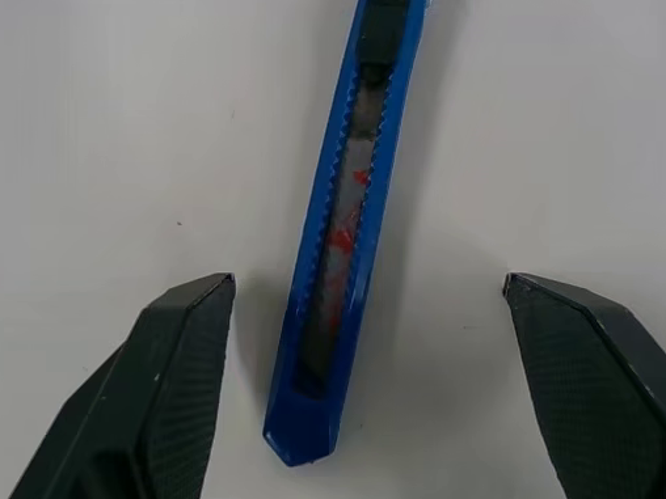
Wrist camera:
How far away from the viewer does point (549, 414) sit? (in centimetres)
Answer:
8.2 centimetres.
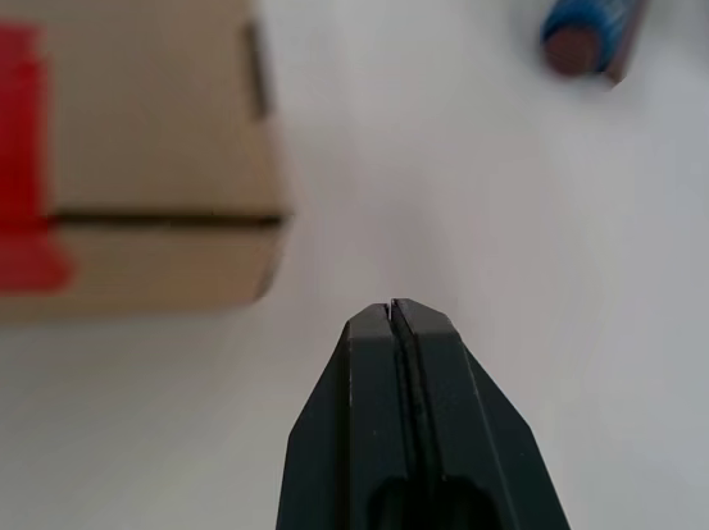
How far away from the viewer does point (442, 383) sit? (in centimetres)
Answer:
6.6 centimetres.
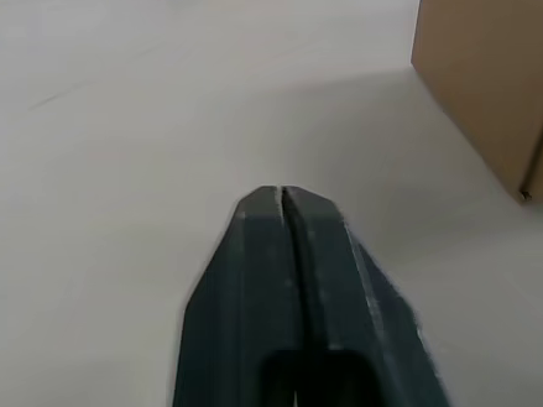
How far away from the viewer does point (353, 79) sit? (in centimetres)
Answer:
19.9 centimetres.
